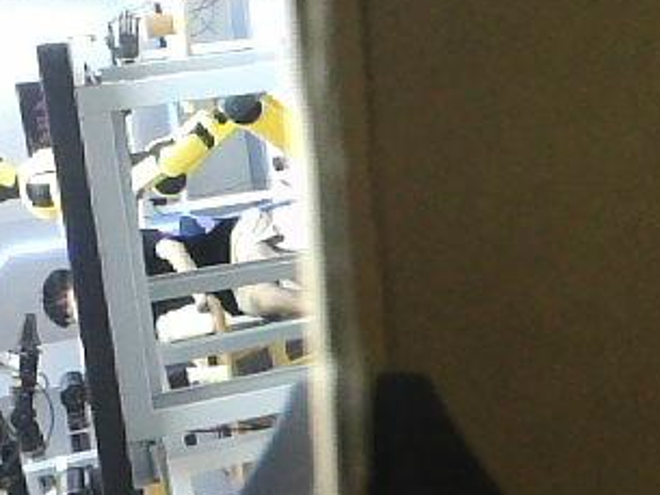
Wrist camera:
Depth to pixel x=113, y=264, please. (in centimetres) Around 178.8 cm
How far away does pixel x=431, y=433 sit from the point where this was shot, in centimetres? Around 10.1 cm
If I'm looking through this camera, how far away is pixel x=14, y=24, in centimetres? Around 470.4 cm
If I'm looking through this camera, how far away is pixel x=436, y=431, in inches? Around 4.0 in
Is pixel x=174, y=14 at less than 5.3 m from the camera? Yes
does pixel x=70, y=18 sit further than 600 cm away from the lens No
